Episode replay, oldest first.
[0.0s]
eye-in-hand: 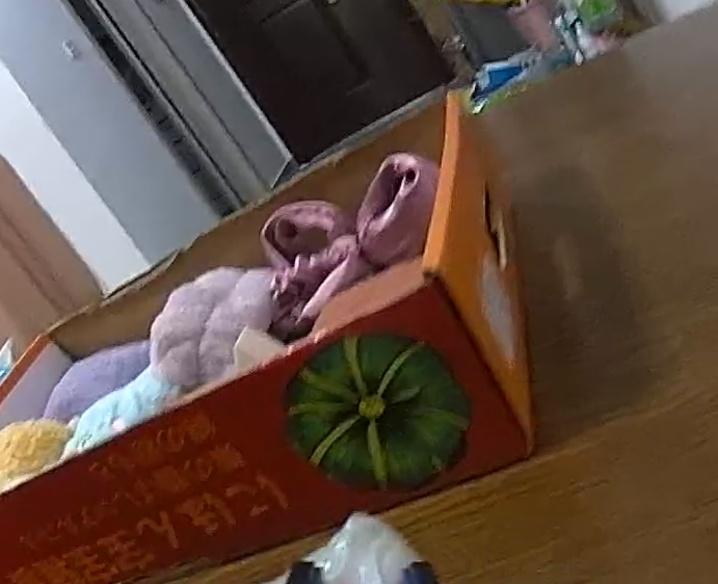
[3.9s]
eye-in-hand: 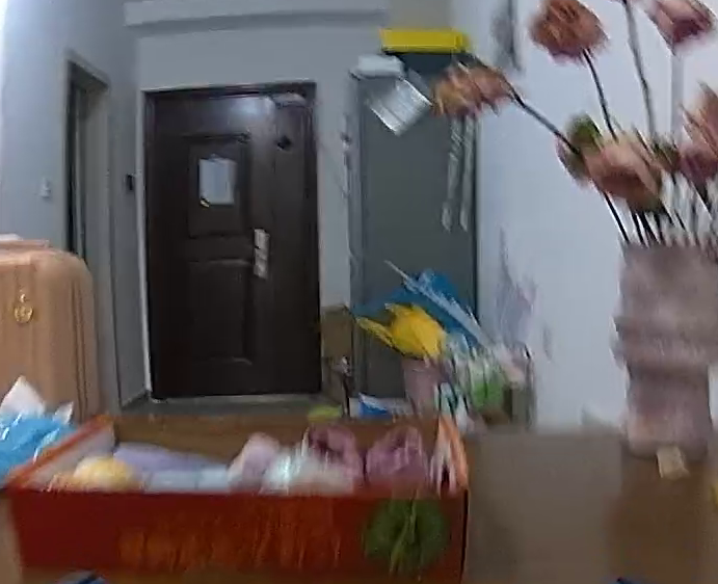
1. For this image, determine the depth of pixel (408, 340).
Pixel (408, 340) sits about 296.2 cm away.
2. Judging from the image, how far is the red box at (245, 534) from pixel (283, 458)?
Estimated: 14.4 cm.
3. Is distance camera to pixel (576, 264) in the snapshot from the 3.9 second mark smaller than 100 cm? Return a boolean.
False
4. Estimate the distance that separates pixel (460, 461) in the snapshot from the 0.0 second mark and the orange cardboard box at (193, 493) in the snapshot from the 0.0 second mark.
Around 9.3 cm, point to point.
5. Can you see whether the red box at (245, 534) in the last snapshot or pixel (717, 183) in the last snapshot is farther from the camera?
Pixel (717, 183) in the last snapshot is further.
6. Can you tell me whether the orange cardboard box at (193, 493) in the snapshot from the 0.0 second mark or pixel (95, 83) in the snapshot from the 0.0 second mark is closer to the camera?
The orange cardboard box at (193, 493) in the snapshot from the 0.0 second mark, it seems.
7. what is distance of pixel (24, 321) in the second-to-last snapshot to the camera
Estimated at 61.8 cm.
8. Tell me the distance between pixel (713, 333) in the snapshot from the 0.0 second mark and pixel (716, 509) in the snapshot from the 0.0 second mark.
Roughly 7.6 cm in a straight line.
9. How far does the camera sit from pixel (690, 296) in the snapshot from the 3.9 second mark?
It's 77.8 cm away.
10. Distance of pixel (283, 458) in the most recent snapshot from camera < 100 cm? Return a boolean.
True
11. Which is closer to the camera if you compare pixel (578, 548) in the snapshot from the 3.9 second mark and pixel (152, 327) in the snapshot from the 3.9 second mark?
Pretty sure it's pixel (578, 548) in the snapshot from the 3.9 second mark.
